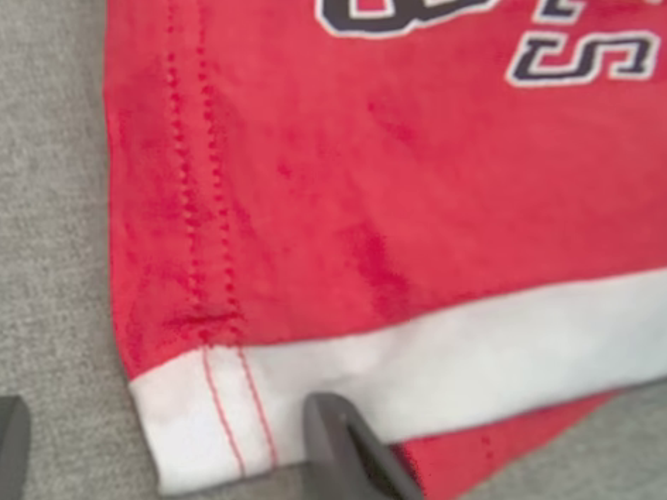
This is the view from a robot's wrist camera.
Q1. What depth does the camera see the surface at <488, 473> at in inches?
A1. 4.5

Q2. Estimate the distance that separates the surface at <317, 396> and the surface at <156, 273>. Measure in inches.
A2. 1.2

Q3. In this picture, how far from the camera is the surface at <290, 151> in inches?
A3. 4.6

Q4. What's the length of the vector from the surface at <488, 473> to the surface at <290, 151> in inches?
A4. 2.4

